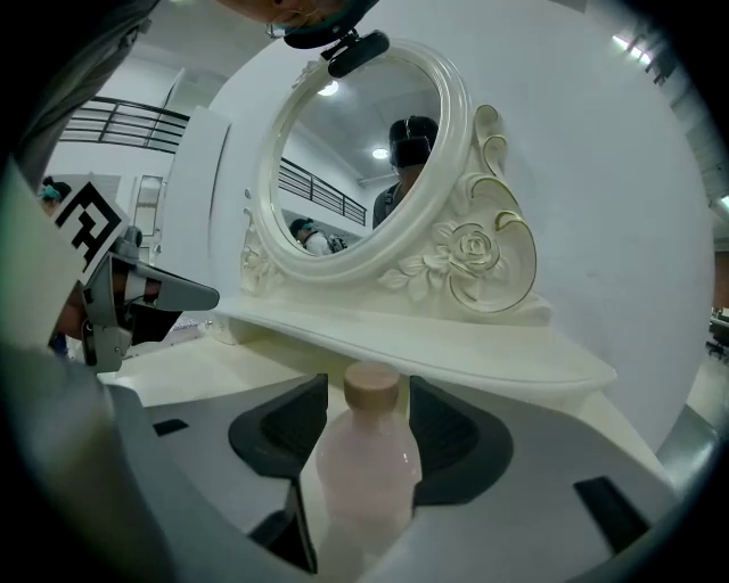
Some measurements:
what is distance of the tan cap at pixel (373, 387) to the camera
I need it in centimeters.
about 8.2 centimeters
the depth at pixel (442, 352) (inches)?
about 5.4 inches
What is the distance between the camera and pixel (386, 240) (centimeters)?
about 23.6 centimeters
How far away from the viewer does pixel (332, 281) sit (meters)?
about 0.290 meters
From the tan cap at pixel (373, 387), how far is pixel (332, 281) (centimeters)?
about 22.6 centimeters
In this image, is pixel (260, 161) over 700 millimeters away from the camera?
no
